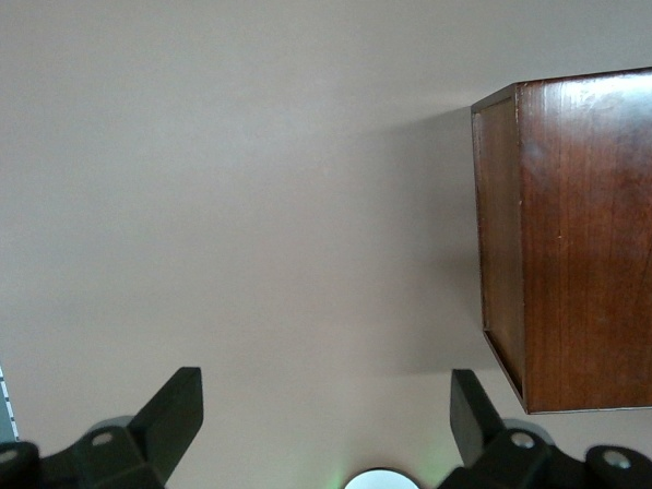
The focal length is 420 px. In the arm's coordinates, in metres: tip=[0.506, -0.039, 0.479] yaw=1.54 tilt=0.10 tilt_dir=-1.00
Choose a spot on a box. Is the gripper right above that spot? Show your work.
Box: at (595, 238)
Spot straight below the gripper: (373, 226)
Offset right in the picture ≈ 0.226 m
Offset up in the picture ≈ 0.015 m, ignoring height (the point only appears below the landing spot because of the viewpoint)
Picture right, in the arm's axes = (cos(yaw), sin(yaw)) = (cos(1.54), sin(1.54)) = (0.031, 1.000)
Picture up, in the arm's axes = (-sin(yaw), cos(yaw)) = (-1.000, 0.031)
Move = offset right · picture right + offset up · picture up = 0.226 · (0.031, 1.000) + 0.015 · (-1.000, 0.031) = (-0.008, 0.226) m
Goal = tip + move = (0.506, -0.039) + (-0.008, 0.226) = (0.498, 0.187) m
Length of the move = √((-0.008)² + 0.226²) = 0.226 m
Lined up (within 0.02 m)? 0.226 ≥ 0.02, so no
